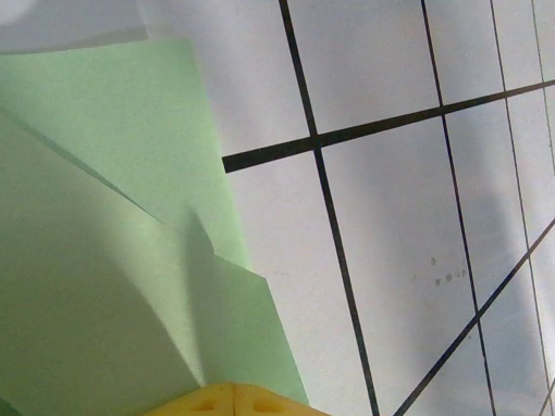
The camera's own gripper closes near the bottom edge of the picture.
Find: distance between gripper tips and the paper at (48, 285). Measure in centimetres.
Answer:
4.7 centimeters.
